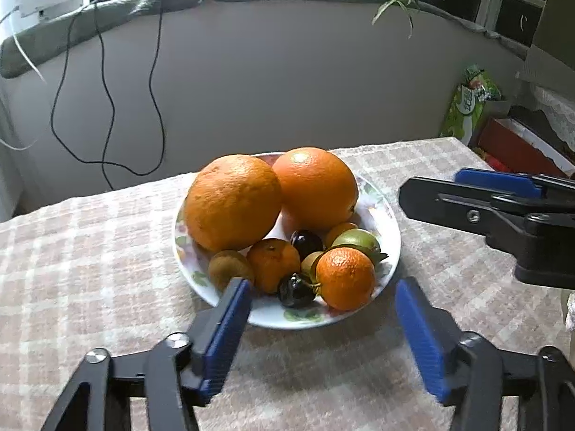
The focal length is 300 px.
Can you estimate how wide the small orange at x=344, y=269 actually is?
About 1.3 inches.
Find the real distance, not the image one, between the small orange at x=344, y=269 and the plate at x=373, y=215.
About 3.8 inches.
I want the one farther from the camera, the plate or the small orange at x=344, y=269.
The plate.
